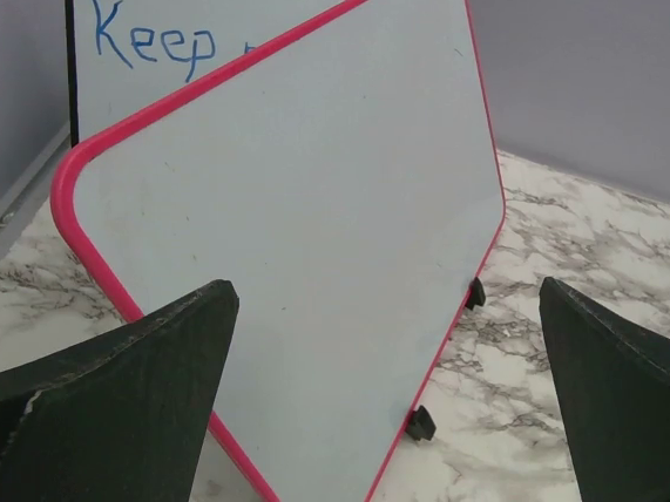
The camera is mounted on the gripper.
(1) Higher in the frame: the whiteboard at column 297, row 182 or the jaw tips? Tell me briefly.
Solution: In the frame, the whiteboard at column 297, row 182 appears higher than the jaw tips.
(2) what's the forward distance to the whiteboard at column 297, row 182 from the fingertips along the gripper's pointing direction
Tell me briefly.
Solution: The whiteboard at column 297, row 182: 11.8 cm.
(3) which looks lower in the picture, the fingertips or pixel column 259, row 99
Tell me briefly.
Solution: The fingertips are lower in the picture.
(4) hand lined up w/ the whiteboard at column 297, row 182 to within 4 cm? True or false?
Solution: False
